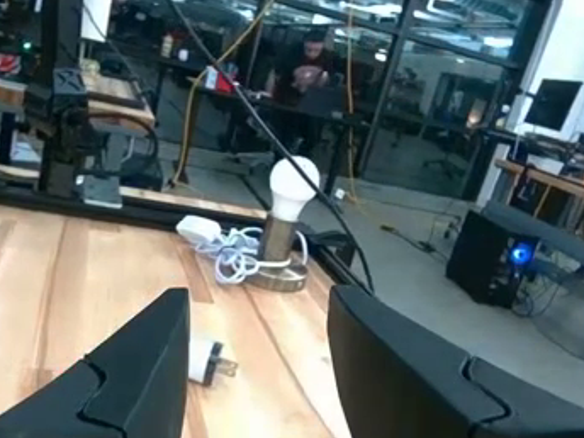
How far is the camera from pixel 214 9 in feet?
13.48

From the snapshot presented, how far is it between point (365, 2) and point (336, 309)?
467.2 centimetres

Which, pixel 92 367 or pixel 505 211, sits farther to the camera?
pixel 505 211

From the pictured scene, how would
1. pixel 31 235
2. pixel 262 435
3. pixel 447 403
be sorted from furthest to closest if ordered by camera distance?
1. pixel 31 235
2. pixel 262 435
3. pixel 447 403

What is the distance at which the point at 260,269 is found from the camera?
66.4 centimetres

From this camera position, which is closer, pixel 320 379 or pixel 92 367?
pixel 92 367

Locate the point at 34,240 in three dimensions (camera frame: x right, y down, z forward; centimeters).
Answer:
(-29.5, 2.4, 60.7)

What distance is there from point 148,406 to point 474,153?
5352 millimetres

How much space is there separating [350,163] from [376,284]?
1.62 m

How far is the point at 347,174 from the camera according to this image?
4.88m

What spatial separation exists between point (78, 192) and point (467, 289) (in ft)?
10.45

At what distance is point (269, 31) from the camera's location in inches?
166.78

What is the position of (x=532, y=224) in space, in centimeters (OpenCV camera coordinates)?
(139.7, 3.7, 347.0)

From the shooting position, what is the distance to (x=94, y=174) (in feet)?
2.62

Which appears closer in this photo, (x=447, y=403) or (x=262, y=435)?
(x=447, y=403)

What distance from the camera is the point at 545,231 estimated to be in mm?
3372

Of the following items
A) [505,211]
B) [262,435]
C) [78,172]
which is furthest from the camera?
[505,211]

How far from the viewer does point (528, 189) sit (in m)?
3.83

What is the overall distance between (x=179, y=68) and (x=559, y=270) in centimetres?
284.0

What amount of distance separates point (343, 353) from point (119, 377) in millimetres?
44

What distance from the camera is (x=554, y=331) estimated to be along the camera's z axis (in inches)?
132.84

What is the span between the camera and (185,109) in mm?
4175

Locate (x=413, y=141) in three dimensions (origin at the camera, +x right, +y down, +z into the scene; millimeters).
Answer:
(1038, -673, 5042)
